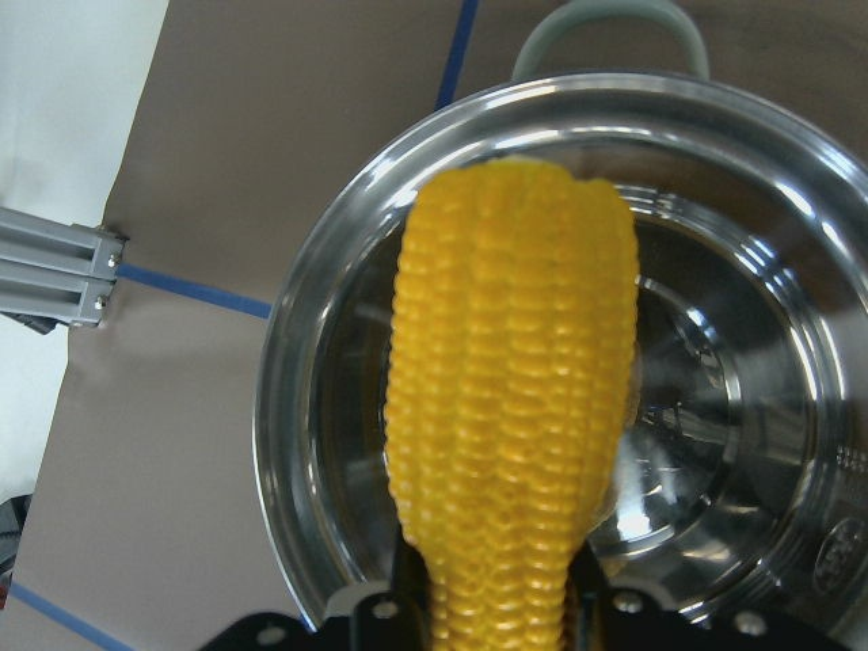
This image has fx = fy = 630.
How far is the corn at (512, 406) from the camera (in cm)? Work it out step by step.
Physical size ≈ 4.9 cm
Opposite edges: (387, 397), (623, 415)
Size in the image = sqrt((623 - 387)^2 + (415 - 397)^2) = 237 px
Depth = focal length * physical size / size in the image = 630 * 4.9 / 237 = 13.0 cm
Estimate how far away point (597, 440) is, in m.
0.127
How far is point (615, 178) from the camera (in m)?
0.256
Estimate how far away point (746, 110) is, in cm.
20.8
